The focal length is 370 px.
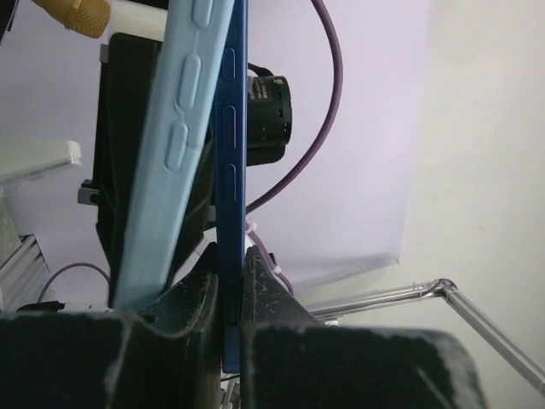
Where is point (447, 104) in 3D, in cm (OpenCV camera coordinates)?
(41.8, -24.0, 90.1)

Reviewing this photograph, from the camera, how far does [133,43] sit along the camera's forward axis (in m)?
0.168

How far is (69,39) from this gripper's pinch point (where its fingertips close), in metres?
0.645

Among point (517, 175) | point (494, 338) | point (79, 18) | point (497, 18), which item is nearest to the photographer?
point (79, 18)

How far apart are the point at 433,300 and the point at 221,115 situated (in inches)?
48.39

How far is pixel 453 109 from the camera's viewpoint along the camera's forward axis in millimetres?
909

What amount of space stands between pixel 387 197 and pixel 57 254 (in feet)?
2.557

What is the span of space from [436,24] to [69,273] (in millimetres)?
967

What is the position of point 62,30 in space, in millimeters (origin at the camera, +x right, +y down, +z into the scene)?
(-357, -296, 603)

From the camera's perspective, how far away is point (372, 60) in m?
0.781

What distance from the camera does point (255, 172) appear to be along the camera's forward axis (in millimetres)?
801

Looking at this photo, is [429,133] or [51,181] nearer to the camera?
[51,181]

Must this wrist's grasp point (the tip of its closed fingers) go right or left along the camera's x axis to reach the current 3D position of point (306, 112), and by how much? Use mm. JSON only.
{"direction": "right", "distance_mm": 85}

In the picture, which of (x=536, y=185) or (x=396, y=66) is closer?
(x=396, y=66)

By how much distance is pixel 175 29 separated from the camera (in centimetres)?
8.7

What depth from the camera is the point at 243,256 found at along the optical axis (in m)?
0.117

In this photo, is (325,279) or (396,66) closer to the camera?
(396,66)

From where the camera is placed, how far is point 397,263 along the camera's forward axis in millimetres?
1059

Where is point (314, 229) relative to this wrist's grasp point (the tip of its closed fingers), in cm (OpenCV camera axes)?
(11.7, 4.4, 76.4)

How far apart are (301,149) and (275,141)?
0.520 meters

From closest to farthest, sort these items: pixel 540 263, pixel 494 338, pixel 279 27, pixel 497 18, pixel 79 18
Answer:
1. pixel 79 18
2. pixel 279 27
3. pixel 494 338
4. pixel 497 18
5. pixel 540 263

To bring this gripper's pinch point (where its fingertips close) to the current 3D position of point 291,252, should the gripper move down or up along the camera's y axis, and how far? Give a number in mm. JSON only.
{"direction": "down", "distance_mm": 102}

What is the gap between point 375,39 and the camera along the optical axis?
2.511 ft

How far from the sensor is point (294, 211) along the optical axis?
873 millimetres

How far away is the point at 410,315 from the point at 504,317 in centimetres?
36.6

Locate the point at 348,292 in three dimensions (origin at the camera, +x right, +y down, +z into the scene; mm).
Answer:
(213, 248, 1044)
